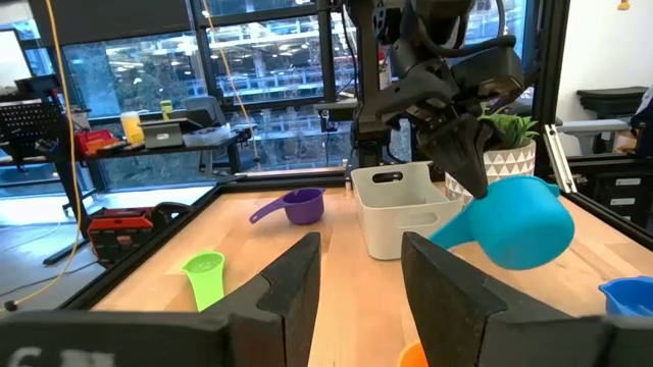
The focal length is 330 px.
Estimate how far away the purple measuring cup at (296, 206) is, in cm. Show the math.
Physical size ≈ 10.3 cm
Opposite edges: (264, 206), (322, 206)
Size in the image = 322 − 264 = 58 px
Depth = focal length × physical size / size in the image = 330 × 10.3 / 58 = 58.6 cm
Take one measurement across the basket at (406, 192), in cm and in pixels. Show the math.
Physical size ≈ 13.6 cm
Opposite edges: (358, 217), (461, 200)
Size in the image = √((461 − 358)² + (217 − 200)²) = 104 px
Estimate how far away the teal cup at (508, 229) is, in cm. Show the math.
Physical size ≈ 8.0 cm
Opposite edges: (481, 199), (540, 266)
Size in the image = √((540 − 481)² + (266 − 199)²) = 89 px
Depth = focal length × physical size / size in the image = 330 × 8.0 / 89 = 29.7 cm
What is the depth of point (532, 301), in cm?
6.2
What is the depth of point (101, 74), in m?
3.308
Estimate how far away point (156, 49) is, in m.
3.242
